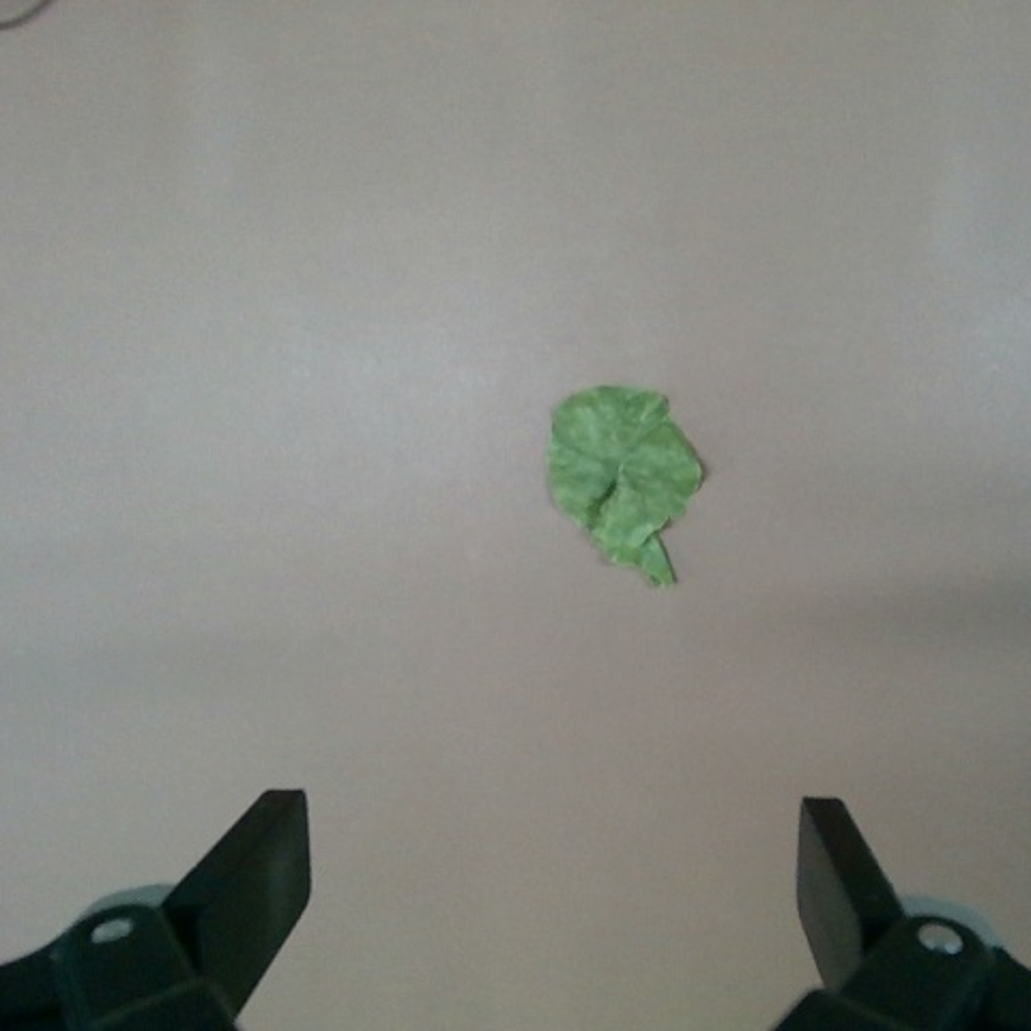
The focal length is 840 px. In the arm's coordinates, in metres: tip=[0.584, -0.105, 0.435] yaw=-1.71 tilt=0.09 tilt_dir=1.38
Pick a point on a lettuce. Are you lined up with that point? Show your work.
Lettuce: pixel (621, 475)
Going straight down, the gripper lands at: (649, 560)
Error right in the picture: about -0.019 m
Error up in the picture: about 0.061 m
Picture right, in the arm's axes = (cos(yaw), sin(yaw)) = (cos(-1.71), sin(-1.71)) = (-0.139, -0.990)
Picture up, in the arm's axes = (-sin(yaw), cos(yaw)) = (0.990, -0.139)
Move = error right * picture right + error up * picture up = -0.019 * (-0.139, -0.990) + 0.061 * (0.990, -0.139) = (0.063, 0.010) m
Goal = tip + move = (0.584, -0.105) + (0.063, 0.010) = (0.647, -0.095) m
Distance to move = sqrt(0.063^2 + 0.010^2) = 0.064 m
Lined up (within 0.02 m)? 0.064 >= 0.02, so no
